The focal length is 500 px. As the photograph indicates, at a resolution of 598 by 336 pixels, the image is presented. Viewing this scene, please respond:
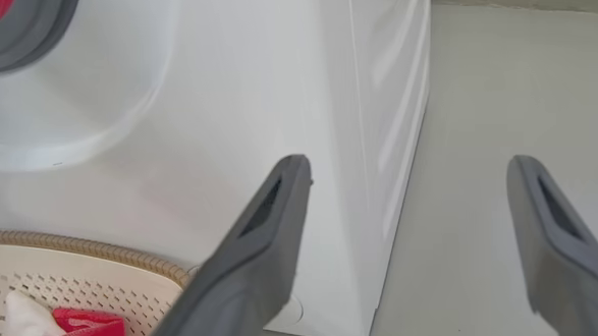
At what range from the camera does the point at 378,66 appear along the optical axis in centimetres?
40.4

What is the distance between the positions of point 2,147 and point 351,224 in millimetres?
303

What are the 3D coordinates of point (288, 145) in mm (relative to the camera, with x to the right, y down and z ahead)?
(-6, -15, 331)

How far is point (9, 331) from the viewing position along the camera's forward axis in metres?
0.560

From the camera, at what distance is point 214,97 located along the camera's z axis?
12.72 inches

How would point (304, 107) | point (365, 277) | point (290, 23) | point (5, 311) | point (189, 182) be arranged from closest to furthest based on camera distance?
point (290, 23) → point (304, 107) → point (189, 182) → point (365, 277) → point (5, 311)

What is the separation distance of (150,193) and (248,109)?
139 mm

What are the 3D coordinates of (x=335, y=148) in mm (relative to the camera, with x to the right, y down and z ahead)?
(23, -13, 324)

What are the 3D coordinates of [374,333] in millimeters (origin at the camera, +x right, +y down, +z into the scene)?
(80, 176, 541)

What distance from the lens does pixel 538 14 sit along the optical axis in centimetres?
97.6

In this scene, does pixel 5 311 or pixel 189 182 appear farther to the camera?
pixel 5 311

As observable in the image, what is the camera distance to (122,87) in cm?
37.0

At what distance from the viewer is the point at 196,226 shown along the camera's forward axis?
43.3 centimetres

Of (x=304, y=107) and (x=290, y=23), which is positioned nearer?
(x=290, y=23)

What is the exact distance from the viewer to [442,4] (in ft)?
3.441

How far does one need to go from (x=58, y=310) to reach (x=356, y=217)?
1.154 ft

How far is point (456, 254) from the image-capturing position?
592 millimetres

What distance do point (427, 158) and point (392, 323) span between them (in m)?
0.261

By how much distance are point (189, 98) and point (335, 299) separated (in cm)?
22.4

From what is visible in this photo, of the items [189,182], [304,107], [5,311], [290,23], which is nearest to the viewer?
[290,23]

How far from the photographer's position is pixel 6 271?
1.803 feet

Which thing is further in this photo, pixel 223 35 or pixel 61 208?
pixel 61 208

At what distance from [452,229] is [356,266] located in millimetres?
252
